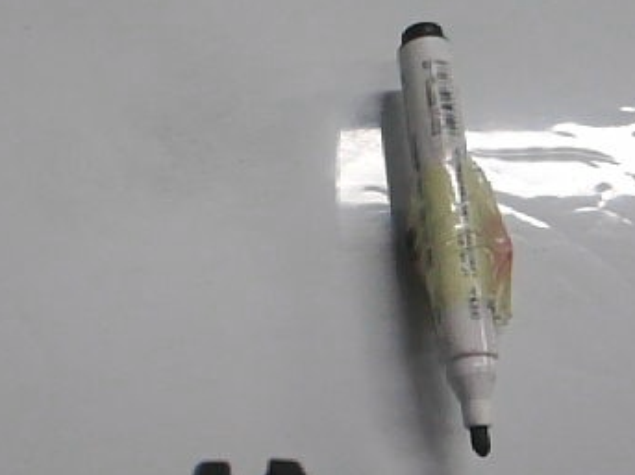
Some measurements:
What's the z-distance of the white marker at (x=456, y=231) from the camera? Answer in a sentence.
The white marker at (x=456, y=231) sits about 25.6 centimeters away.
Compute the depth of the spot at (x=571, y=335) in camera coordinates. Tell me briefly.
Roughly 27.4 centimeters.
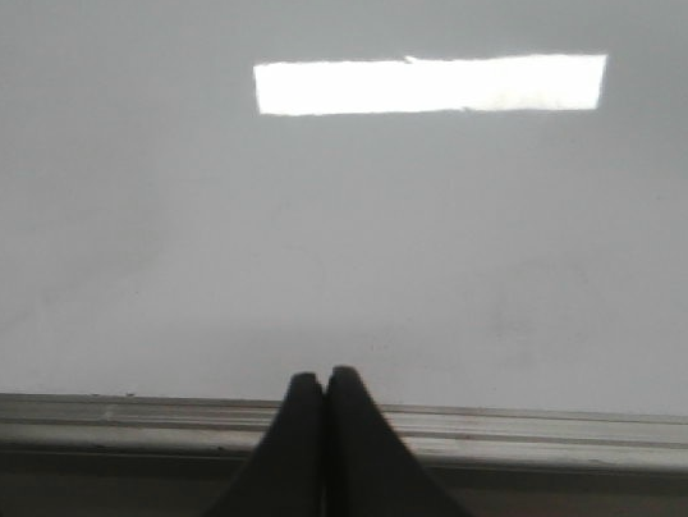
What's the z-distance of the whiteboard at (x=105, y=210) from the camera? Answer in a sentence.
The whiteboard at (x=105, y=210) sits about 25.8 centimeters away.
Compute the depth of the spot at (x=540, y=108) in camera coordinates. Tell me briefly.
Roughly 26.1 centimeters.
